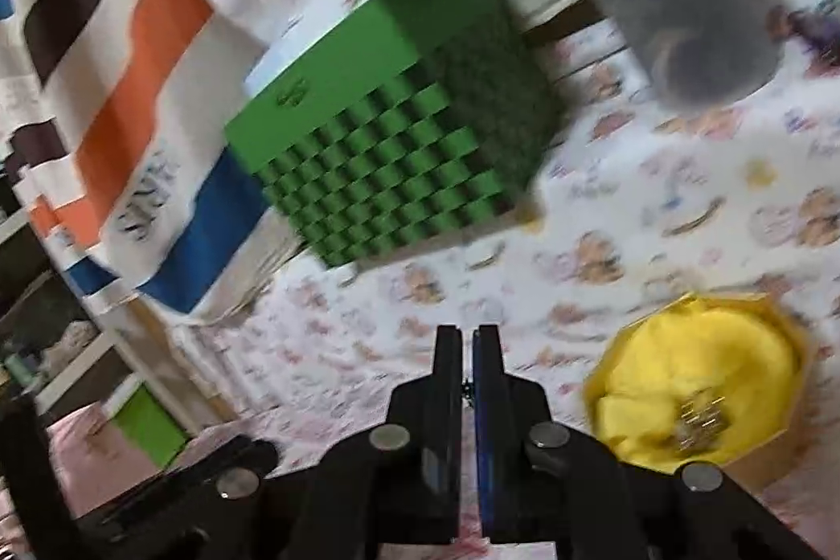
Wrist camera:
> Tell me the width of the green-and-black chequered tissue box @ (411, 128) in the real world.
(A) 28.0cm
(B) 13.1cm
(B) 13.1cm
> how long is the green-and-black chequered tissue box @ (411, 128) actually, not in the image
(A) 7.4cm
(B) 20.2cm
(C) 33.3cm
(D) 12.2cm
(B) 20.2cm
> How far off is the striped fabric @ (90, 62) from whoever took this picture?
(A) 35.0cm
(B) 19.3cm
(A) 35.0cm
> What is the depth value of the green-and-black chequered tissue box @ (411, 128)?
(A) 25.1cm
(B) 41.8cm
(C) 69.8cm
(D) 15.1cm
(A) 25.1cm
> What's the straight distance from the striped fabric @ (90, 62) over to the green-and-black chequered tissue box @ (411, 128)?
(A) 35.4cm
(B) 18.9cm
(A) 35.4cm
